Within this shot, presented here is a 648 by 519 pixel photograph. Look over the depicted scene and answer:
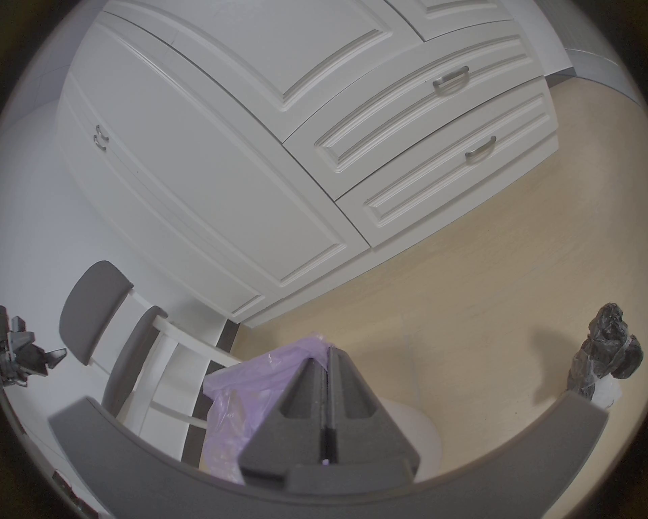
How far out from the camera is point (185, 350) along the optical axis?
2.339ft

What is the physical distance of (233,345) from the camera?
937 millimetres

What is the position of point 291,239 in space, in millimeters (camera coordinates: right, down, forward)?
(-96, -62, 504)

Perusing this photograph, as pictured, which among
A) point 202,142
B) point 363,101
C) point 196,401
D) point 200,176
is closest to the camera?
point 363,101

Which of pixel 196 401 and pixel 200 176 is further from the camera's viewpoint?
pixel 196 401

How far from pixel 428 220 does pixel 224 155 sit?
0.567 metres

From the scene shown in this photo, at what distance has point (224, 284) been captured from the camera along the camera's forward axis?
0.651 m

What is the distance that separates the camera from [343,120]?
0.991 feet

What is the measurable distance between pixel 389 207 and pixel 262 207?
334 millimetres

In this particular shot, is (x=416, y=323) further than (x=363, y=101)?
Yes

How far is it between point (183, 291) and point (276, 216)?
828 millimetres

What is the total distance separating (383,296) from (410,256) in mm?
146

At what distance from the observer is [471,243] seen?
363mm

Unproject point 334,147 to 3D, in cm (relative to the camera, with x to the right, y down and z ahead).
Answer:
(2.4, -24.6, 33.9)

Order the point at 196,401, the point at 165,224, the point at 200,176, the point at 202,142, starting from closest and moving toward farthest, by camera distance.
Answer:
1. the point at 202,142
2. the point at 200,176
3. the point at 165,224
4. the point at 196,401

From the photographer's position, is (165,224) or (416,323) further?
(165,224)

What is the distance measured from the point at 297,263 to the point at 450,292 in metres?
0.440

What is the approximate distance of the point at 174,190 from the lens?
1.316 ft

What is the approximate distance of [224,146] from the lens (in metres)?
0.338

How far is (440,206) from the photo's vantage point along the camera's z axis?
1.328 feet

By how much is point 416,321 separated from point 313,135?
470 millimetres

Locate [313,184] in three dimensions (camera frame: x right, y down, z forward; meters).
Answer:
(-0.025, -0.183, 0.399)

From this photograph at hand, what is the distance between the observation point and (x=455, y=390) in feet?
0.702
